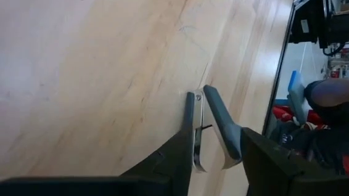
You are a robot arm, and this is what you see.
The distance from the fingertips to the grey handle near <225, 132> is 0.7 cm.
